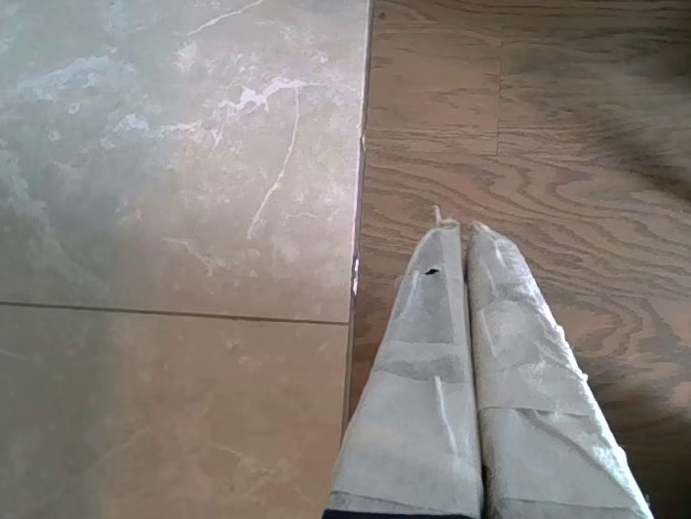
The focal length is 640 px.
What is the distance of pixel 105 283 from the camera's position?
60.5cm

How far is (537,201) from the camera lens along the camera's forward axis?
1.977 feet

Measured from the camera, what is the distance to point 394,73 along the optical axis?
62.3 centimetres

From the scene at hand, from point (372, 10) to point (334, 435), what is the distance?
1.349 ft

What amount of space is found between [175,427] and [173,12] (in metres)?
0.396

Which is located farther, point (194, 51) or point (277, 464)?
point (194, 51)

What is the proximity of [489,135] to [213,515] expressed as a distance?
43.8 cm

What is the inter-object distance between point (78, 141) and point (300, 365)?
0.297 meters

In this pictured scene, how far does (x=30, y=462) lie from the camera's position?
1.944 feet

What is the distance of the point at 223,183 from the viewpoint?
61.6 centimetres

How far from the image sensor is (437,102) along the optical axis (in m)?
0.618

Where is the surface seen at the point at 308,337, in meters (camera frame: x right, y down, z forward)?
(-0.033, 0.073, 0.596)

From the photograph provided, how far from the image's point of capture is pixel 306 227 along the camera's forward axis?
60.9cm

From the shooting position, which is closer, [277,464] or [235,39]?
[277,464]

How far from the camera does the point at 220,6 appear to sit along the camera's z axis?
0.637m

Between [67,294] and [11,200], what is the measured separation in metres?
0.103

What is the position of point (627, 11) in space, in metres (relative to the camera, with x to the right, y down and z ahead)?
(0.279, -0.246, 0.610)

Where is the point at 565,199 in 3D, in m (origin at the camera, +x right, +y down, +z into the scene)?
(0.214, -0.058, 0.601)

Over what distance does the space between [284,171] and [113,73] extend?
7.40 inches

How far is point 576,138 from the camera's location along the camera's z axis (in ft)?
1.982
